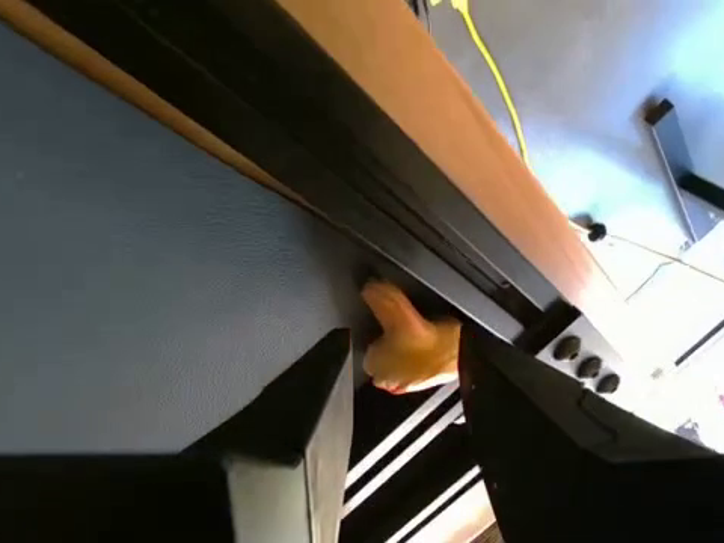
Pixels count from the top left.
Operator: For the point at (653, 29) and the point at (275, 150), which is farther from the camera?
Robot: point at (653, 29)
Operator: In this picture, how far from the camera is the point at (548, 231)? (Unit: cm) Digits only.
Robot: 12.1
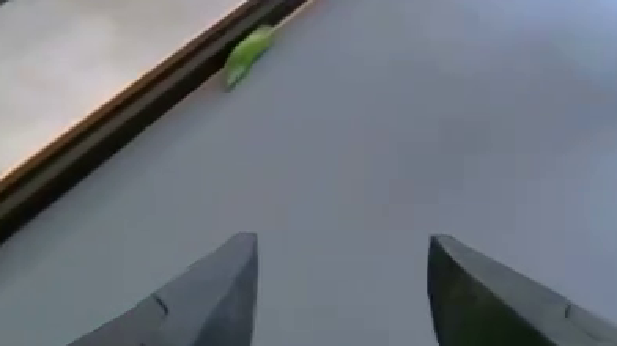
Operator: For the point at (260, 255) and the point at (603, 211), which is farther from the camera?
Robot: point at (603, 211)
Operator: In this picture, how far from the camera is the point at (554, 46)? (Unit: cm) Digits only.
Robot: 40.7
